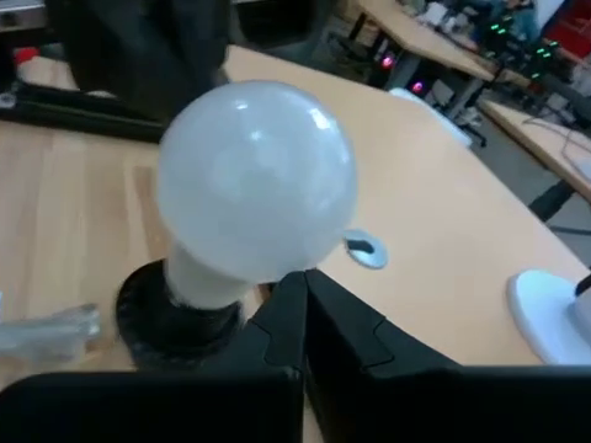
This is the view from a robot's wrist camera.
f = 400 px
more distant: point (53, 80) or point (19, 235)	Point (53, 80).
more distant of point (44, 64) / point (424, 80)	Point (424, 80).
point (37, 218) z distance from camera	40cm.
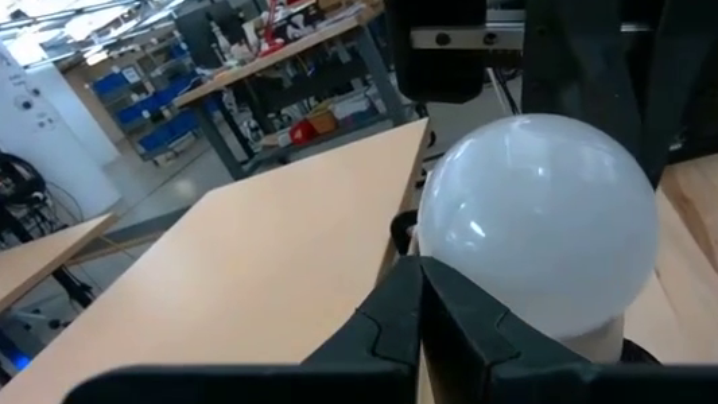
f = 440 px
more distant: point (539, 230) or point (135, 237)	Point (135, 237).
more distant of point (579, 166) / point (284, 4)	Point (284, 4).
point (45, 4) z distance from camera	449cm.
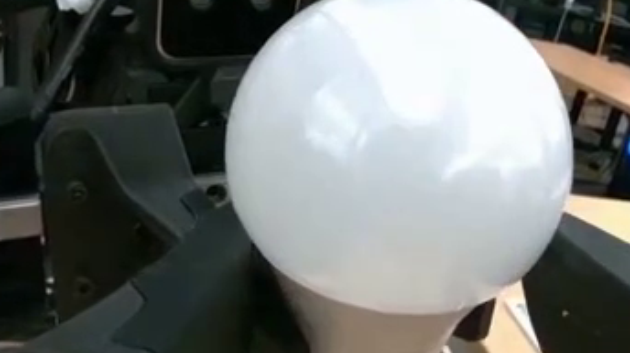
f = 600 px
more distant: point (369, 191) or point (81, 286)	Point (81, 286).
more distant of point (116, 196) / point (590, 271)	Point (116, 196).
point (380, 337) z distance from camera	9cm.
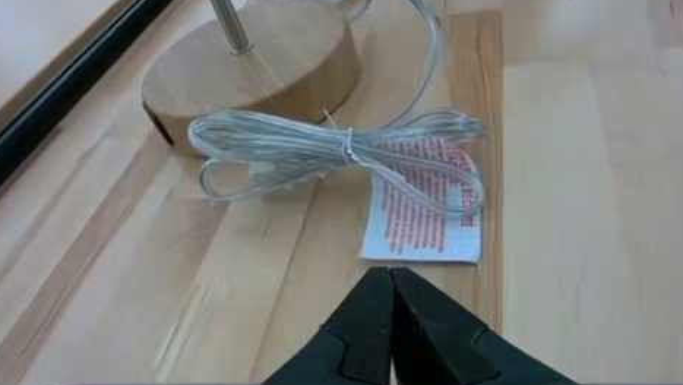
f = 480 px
more distant: point (366, 150) or point (231, 362)	Point (366, 150).
more distant of point (512, 166) / point (180, 88)	Point (180, 88).
point (578, 201) z distance from camera	20cm.
